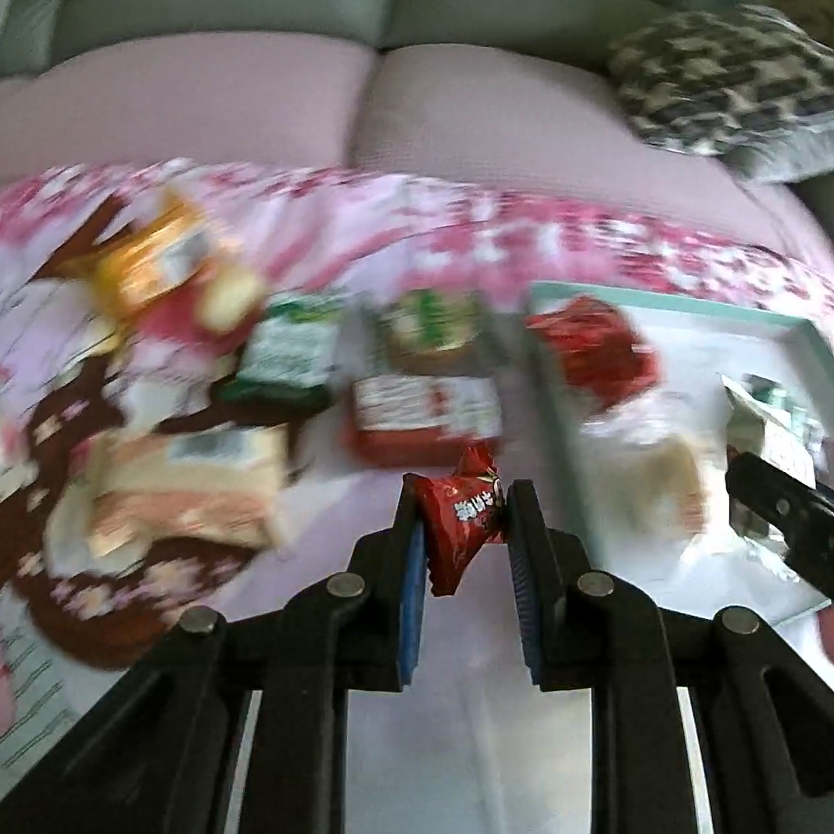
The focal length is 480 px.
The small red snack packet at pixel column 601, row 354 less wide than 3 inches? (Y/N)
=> Y.
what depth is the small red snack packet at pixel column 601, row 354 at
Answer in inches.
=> 10.0
